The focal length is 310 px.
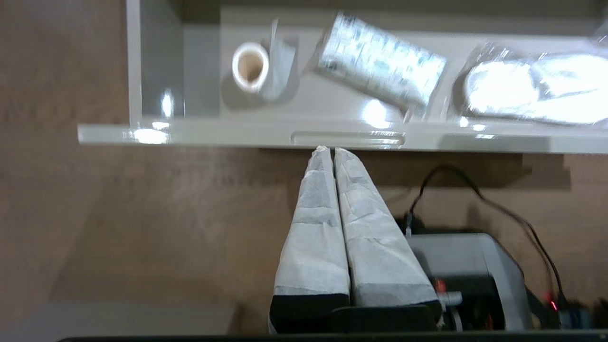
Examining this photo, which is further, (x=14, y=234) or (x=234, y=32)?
(x=14, y=234)

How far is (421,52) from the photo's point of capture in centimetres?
48.6

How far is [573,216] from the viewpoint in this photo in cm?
98.1

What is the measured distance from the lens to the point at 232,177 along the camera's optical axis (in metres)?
0.932

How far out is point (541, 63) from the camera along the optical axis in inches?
20.93

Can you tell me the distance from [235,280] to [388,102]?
0.709m

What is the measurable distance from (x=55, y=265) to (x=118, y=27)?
736 millimetres

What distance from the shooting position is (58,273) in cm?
92.5

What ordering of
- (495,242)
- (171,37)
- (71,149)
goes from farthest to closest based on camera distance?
(71,149) → (495,242) → (171,37)

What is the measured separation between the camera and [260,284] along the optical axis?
37.60 inches

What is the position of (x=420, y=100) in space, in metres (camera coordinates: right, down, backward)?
(0.184, -0.120, -0.490)

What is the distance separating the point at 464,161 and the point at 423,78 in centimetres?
58.1

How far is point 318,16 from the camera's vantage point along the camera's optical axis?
529 mm

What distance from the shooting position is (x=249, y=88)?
1.402 feet

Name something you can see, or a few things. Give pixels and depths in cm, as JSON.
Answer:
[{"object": "roll", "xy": [254, 71], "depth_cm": 45.1}]

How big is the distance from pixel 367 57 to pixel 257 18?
0.663ft

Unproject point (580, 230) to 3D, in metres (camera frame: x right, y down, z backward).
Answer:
(0.888, 0.176, -0.984)

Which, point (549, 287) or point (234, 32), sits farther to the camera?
point (549, 287)
